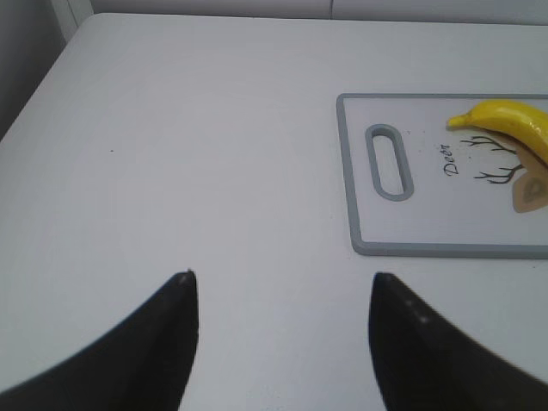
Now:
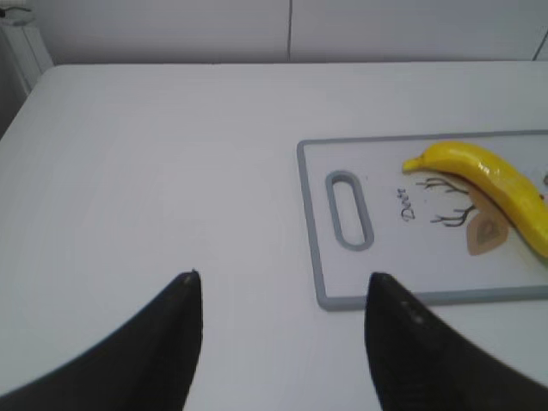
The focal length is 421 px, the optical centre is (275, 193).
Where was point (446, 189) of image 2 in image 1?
[493, 148]
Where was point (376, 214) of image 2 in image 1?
[417, 167]
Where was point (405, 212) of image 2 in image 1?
[448, 167]
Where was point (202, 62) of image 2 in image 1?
[242, 16]
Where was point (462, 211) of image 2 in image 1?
[508, 169]
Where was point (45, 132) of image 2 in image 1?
[85, 73]
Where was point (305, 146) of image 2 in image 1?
[345, 100]
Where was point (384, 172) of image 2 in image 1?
[428, 128]
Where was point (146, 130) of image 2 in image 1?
[185, 77]
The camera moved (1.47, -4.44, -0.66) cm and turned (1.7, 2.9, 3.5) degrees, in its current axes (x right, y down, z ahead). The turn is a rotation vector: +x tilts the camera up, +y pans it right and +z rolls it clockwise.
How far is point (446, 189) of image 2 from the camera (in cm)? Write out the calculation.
In image 1: (493, 148)
Lens distortion: small
With the camera's turn undone = (493, 148) rotated by (-1.7, -2.9, -3.5) degrees = (463, 149)
Parallax in y = 149 - 189 = -40 px
Pixels from centre = 149 - 193 = -44 px
Depth = (focal length × move down - pixels from centre × move ahead) / parallax = (421 × (-4.44) - (-44) × (-0.66)) / (-40) = (-1869.24 - 29.04) / (-40) = -1898.28 / (-40) = 47.5 cm
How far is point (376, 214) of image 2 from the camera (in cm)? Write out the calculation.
In image 1: (417, 167)
Lens distortion: small
With the camera's turn undone = (417, 167) rotated by (-1.7, -2.9, -3.5) degrees = (392, 172)
Parallax in y = 172 - 214 = -42 px
Pixels from centre = 172 - 193 = -21 px
Depth = (focal length × move down - pixels from centre × move ahead) / parallax = (421 × (-4.44) - (-21) × (-0.66)) / (-42) = (-1869.24 - 13.86) / (-42) = -1883.1 / (-42) = 44.8 cm
